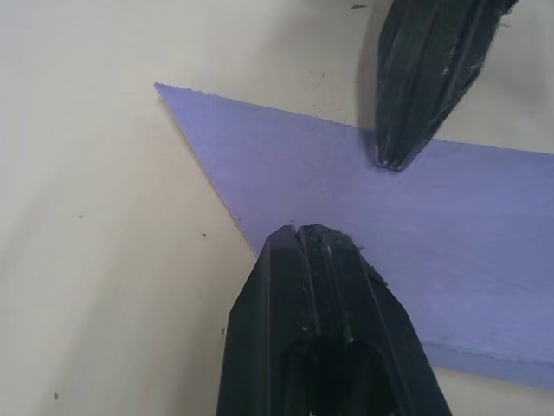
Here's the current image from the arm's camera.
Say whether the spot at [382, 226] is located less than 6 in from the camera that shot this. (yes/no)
Yes.

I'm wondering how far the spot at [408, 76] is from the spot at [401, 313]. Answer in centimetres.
7.0 cm.

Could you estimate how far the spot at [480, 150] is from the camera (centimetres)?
11.2 cm.

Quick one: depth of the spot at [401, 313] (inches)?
2.5 in.

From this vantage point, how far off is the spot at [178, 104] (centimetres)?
11.9 cm.

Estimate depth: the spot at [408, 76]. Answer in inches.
3.9 in.

